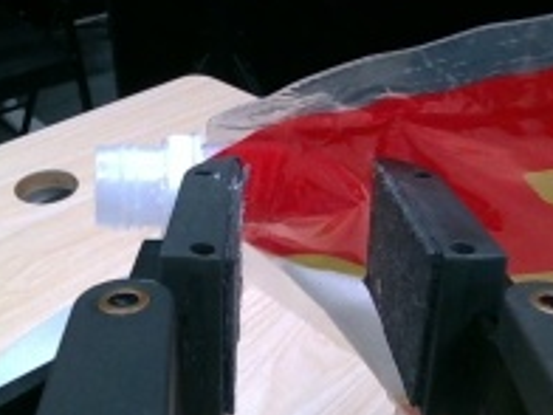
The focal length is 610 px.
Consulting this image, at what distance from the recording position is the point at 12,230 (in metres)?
0.443

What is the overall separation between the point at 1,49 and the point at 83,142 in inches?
30.30

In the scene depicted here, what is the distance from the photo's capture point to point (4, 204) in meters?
0.467

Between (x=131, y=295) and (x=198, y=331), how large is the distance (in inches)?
0.45

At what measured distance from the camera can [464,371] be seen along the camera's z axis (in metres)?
0.084

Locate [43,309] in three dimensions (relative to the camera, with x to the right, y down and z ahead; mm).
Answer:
(-147, 64, 383)

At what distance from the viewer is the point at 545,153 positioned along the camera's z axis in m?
0.107

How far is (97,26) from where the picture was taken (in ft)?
7.827

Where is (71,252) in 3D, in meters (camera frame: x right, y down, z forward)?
(-0.144, 0.032, 0.429)

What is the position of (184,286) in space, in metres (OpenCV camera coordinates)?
(-0.012, 0.010, 0.080)

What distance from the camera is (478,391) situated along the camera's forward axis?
0.085m

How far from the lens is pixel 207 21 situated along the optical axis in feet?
4.250

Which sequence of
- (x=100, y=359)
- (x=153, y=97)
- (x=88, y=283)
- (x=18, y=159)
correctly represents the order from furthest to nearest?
1. (x=153, y=97)
2. (x=18, y=159)
3. (x=88, y=283)
4. (x=100, y=359)

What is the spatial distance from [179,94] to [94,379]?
1.982 ft

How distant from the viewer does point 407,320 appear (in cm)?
8.9

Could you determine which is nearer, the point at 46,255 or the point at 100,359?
the point at 100,359

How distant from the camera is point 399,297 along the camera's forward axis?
0.306ft

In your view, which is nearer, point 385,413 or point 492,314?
point 492,314

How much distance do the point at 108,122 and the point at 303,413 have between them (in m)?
0.360

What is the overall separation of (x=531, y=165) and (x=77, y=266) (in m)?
0.367

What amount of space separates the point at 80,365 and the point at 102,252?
0.383m

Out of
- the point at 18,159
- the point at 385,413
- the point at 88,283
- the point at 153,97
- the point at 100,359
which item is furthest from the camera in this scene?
the point at 153,97

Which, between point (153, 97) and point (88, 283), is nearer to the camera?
point (88, 283)
